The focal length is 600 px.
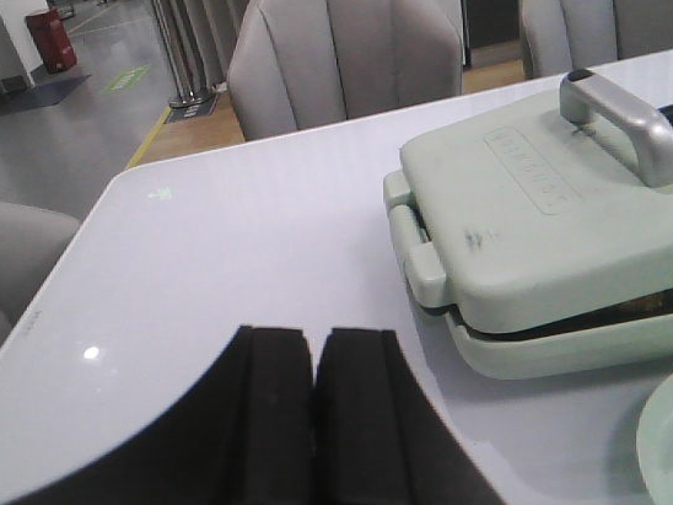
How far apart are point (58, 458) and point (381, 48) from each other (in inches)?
42.27

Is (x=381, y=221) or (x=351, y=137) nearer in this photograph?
(x=381, y=221)

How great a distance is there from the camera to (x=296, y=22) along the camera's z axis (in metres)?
1.28

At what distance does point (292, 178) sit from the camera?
78.6 centimetres

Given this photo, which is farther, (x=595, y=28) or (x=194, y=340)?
(x=595, y=28)

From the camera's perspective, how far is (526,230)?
385 mm

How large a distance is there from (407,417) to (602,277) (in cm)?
29.6

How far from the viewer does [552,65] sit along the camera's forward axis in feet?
4.08

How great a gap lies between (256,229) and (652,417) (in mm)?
444

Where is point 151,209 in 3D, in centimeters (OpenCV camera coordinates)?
(-24.5, -5.7, 79.0)

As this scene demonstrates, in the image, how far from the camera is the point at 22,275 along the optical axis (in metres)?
0.73

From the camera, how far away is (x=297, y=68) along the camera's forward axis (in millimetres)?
1306

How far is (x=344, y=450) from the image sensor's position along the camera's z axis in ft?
0.26

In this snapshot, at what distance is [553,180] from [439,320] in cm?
13.0

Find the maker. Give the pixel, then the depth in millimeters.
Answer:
(550,238), 370 millimeters

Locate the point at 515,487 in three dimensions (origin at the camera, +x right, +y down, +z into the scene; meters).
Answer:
(0.103, 0.135, 0.357)

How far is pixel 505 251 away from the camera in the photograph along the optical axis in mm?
375

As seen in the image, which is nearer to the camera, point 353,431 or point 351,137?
point 353,431
